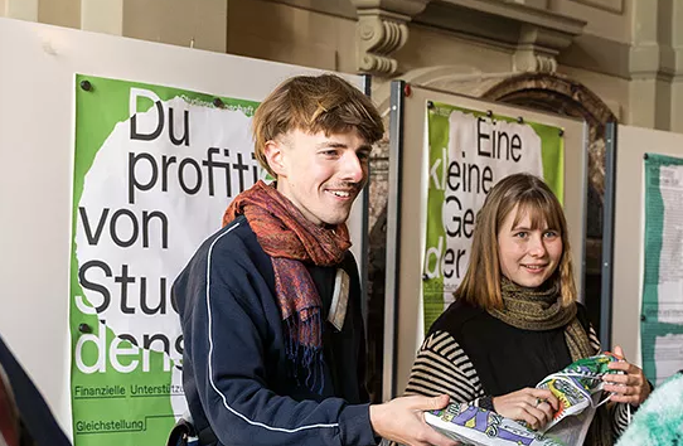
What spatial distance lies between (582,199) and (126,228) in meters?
2.00

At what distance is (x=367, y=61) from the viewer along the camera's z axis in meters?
5.49

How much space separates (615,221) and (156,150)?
2011 millimetres

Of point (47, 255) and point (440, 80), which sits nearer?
point (47, 255)

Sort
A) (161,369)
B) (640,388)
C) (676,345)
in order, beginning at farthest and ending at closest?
1. (676,345)
2. (161,369)
3. (640,388)

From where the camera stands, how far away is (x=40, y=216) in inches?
130

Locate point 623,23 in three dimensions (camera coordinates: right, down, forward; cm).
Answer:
(131, -94, 704)

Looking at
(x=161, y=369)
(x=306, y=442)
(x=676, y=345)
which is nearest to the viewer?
(x=306, y=442)

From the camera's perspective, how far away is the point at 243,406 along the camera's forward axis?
2456 mm

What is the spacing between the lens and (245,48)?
5093mm

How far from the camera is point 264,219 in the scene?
2656 millimetres

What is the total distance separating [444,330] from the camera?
3627 mm

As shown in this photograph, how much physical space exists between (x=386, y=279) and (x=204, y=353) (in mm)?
1693

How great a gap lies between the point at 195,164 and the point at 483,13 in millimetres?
2581

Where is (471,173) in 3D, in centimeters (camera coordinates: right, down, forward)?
(38, -15, 444)

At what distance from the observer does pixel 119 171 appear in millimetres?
3464

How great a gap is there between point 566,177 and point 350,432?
8.63 ft

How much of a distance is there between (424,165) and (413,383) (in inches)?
33.7

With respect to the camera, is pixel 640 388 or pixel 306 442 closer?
pixel 306 442

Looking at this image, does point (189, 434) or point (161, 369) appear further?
point (161, 369)

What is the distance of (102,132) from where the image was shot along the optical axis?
11.2ft

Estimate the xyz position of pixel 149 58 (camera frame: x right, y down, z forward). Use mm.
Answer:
(-433, -372, 3535)

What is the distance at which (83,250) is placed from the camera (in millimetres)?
3392
